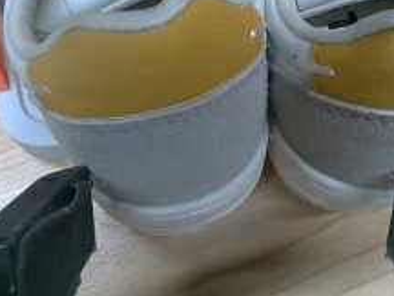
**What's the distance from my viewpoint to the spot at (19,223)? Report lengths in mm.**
67

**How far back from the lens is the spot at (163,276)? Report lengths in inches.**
5.2

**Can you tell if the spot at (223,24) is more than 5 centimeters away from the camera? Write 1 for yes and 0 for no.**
1

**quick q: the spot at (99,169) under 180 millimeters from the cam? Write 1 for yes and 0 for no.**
1

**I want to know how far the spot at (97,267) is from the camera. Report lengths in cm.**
13.4

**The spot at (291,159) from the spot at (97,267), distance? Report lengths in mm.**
75

